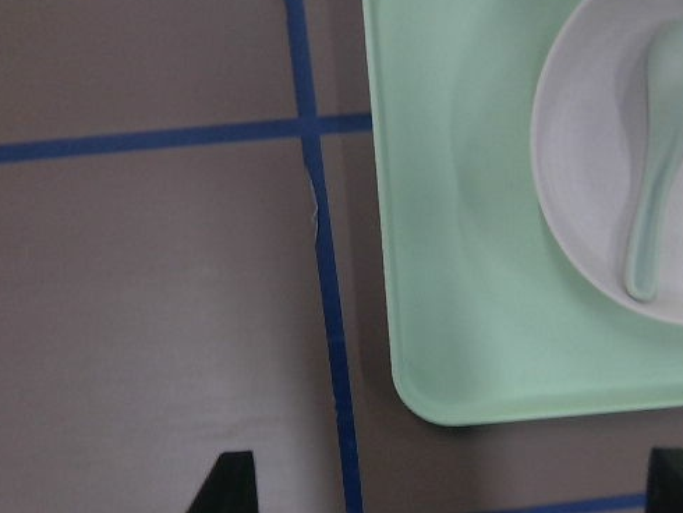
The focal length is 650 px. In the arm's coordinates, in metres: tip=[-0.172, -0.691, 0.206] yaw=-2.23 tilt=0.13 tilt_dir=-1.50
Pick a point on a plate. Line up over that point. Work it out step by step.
Plate: pixel (588, 119)
Where the gripper would land: (398, 339)
Gap right in the image: about 0.102 m
Gap up in the image: about 0.115 m
Image right, in the arm's axes = (cos(yaw), sin(yaw)) = (cos(-2.23), sin(-2.23)) = (-0.612, -0.790)
Image up, in the arm's axes = (-sin(yaw), cos(yaw)) = (0.790, -0.612)
Move = gap right * image right + gap up * image up = 0.102 * (-0.612, -0.790) + 0.115 * (0.790, -0.612) = (0.028, -0.151) m
Goal = tip + move = (-0.172, -0.691) + (0.028, -0.151) = (-0.144, -0.842) m
Length of the move = sqrt(0.028^2 + (-0.151)^2) = 0.154 m
Lined up already (within 0.02 m)? 0.154 >= 0.02, so no
